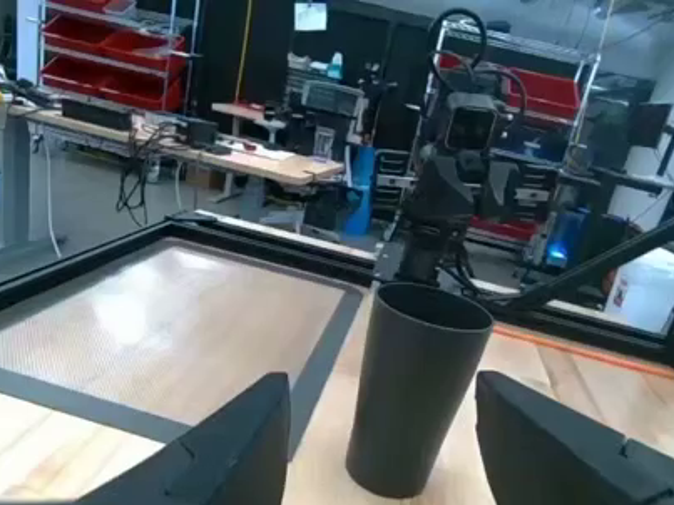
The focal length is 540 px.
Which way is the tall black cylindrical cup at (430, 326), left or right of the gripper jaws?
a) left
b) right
b) right
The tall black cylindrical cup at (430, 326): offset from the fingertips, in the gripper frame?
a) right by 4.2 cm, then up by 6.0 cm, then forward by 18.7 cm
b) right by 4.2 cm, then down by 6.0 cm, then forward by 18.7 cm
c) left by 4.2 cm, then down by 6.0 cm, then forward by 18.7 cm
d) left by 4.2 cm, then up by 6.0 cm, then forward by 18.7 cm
b) right by 4.2 cm, then down by 6.0 cm, then forward by 18.7 cm
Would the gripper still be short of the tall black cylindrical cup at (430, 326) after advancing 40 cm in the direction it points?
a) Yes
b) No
b) No
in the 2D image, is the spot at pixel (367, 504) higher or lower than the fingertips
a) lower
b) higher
a) lower
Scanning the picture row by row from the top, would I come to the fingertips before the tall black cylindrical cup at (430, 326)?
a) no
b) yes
a) no
